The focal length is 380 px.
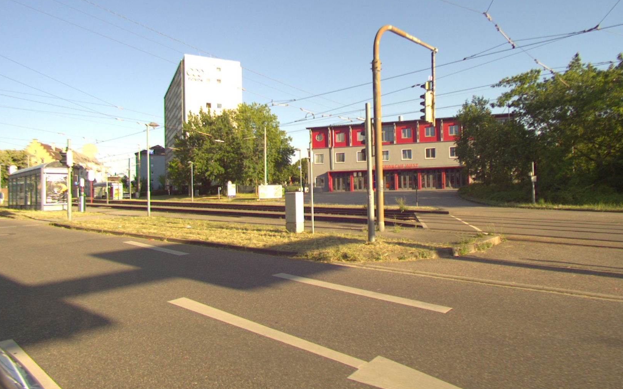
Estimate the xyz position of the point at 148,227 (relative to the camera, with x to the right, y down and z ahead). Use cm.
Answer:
(-596, 116, 1419)

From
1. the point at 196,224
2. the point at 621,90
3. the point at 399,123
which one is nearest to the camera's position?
the point at 196,224

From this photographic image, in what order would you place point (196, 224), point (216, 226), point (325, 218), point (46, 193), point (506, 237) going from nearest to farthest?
point (506, 237)
point (216, 226)
point (196, 224)
point (325, 218)
point (46, 193)

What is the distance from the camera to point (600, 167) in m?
36.0

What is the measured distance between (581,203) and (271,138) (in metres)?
58.5

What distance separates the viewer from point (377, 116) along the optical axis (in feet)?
37.2

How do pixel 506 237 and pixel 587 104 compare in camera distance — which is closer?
pixel 506 237

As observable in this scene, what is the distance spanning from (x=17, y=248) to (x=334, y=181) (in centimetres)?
6624

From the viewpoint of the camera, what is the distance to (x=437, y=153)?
213 feet

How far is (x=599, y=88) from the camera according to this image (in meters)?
28.3

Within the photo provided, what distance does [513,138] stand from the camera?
4009cm

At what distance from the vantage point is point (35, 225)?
16093mm

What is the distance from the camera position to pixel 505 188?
118 feet

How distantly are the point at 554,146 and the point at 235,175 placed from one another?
4994cm

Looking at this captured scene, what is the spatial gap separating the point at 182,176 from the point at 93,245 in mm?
65277

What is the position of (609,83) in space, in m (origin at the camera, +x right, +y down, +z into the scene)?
(25.46, -9.25, 31.80)

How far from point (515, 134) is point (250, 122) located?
51.4 m

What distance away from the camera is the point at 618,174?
111 feet

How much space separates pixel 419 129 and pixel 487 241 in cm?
6038

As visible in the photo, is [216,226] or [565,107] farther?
[565,107]

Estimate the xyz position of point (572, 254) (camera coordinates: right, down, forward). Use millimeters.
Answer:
(5531, 1235, 7996)

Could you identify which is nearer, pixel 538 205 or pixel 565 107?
pixel 538 205

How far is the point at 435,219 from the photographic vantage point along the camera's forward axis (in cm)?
1737
